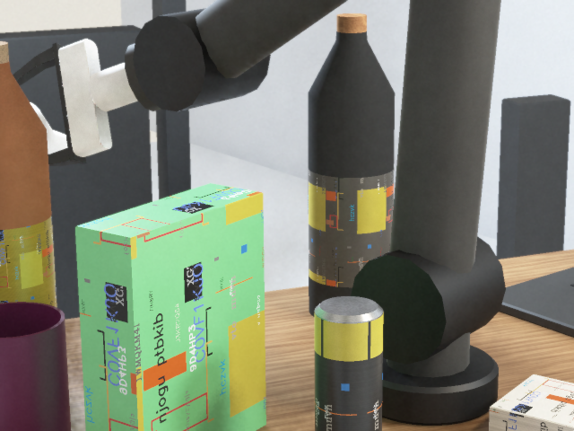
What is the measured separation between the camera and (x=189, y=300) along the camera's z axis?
1.032 m

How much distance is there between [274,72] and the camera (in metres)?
5.170

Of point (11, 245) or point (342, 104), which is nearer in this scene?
point (11, 245)

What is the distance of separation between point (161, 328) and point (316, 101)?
1.320ft

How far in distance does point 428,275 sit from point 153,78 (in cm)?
38.8

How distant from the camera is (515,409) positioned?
110.7 cm

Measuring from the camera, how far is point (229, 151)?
5.524m

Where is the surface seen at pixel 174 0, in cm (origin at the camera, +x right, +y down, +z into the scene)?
(-24.3, -46.3, 289.6)

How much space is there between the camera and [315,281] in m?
1.390

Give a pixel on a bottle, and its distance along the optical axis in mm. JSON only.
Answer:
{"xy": [348, 162], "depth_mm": 1335}

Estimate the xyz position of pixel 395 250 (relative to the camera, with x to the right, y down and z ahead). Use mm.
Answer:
(93, 29, 1142)

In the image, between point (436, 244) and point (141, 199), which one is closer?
point (436, 244)

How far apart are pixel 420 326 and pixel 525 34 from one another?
3091mm

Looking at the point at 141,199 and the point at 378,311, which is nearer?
the point at 378,311

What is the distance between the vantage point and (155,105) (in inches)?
53.95

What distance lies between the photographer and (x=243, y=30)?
125.2cm

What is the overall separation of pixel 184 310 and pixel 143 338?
1.90 inches

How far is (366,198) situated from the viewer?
1.347 m
